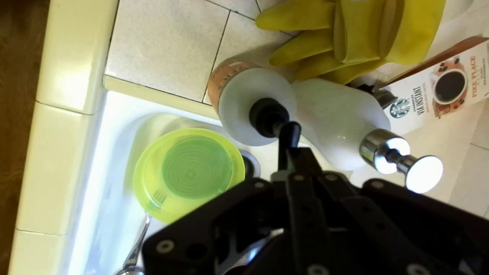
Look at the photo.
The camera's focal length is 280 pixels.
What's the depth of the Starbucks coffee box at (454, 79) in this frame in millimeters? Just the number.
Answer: 371
